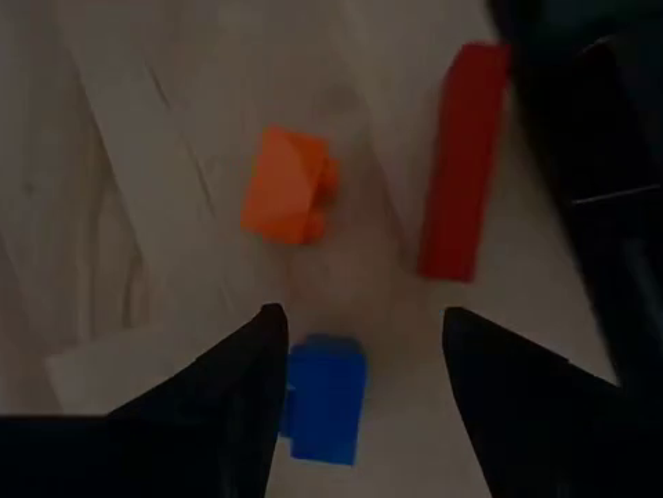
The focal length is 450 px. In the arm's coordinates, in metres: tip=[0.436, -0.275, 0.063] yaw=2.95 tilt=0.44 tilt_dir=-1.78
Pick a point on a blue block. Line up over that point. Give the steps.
Blue block: at (326, 360)
Spot straight below the gripper: (358, 319)
Offset right in the image ≈ -0.011 m
Offset up in the image ≈ -0.011 m
Image right, in the arm's axes = (cos(yaw), sin(yaw)) = (cos(2.95), sin(2.95)) = (-0.982, 0.190)
Image up, in the arm's axes = (-sin(yaw), cos(yaw)) = (-0.190, -0.982)
Move = offset right × image right + offset up × image up = -0.011 × (-0.982, 0.190) + (-0.011) × (-0.190, -0.982) = (0.013, 0.009) m
Goal = tip + move = (0.436, -0.275) + (0.013, 0.009) = (0.449, -0.266) m
Distance to move = √(0.013² + 0.009²) = 0.016 m
Already lined up (within 0.02 m)? 0.016 < 0.02, so yes
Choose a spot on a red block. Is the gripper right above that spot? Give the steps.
Red block: at (471, 105)
Spot straight below the gripper: (358, 319)
Offset right in the image ≈ 0.036 m
Offset up in the image ≈ 0.069 m
Image right, in the arm's axes = (cos(yaw), sin(yaw)) = (cos(2.95), sin(2.95)) = (-0.982, 0.190)
Image up, in the arm's axes = (-sin(yaw), cos(yaw)) = (-0.190, -0.982)
Move = offset right × image right + offset up × image up = 0.036 × (-0.982, 0.190) + 0.069 × (-0.190, -0.982) = (-0.048, -0.061) m
Goal = tip + move = (0.436, -0.275) + (-0.048, -0.061) = (0.388, -0.336) m
Distance to move = √((-0.048)² + (-0.061)²) = 0.078 m
Lined up (within 0.02 m)? 0.078 ≥ 0.02, so no
